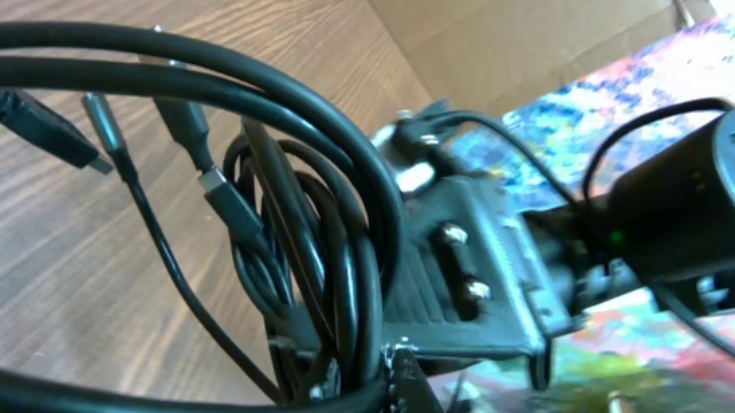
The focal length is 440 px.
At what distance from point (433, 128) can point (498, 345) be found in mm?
117

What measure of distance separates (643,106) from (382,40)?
51.7 cm

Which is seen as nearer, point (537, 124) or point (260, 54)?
point (260, 54)

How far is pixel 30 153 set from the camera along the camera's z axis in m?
0.29

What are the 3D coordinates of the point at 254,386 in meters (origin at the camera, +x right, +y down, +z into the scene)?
(-0.094, 0.150, 0.360)

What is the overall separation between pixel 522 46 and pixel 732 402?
113.4cm

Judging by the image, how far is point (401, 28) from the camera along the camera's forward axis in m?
0.86

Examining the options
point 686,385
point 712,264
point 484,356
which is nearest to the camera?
point 484,356

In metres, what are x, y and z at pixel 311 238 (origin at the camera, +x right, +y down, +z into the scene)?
(-0.012, 0.007, 0.093)

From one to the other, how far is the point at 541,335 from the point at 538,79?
810 millimetres

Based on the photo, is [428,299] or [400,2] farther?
[400,2]

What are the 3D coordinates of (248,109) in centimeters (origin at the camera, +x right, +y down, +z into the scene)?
(-2.2, -1.8, 8.1)

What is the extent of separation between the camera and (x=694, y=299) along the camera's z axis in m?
0.23

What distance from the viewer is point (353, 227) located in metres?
0.09

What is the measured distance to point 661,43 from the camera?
2.517 ft

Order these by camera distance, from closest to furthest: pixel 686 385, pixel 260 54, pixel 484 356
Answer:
pixel 484 356, pixel 260 54, pixel 686 385

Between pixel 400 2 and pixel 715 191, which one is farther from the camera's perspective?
pixel 400 2

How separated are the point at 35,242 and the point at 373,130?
0.47m

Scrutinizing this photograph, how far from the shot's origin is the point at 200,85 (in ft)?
0.26

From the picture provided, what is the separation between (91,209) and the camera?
31.1cm

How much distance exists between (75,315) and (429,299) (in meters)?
0.25

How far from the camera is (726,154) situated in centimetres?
15.6

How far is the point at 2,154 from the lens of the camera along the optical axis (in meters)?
0.28
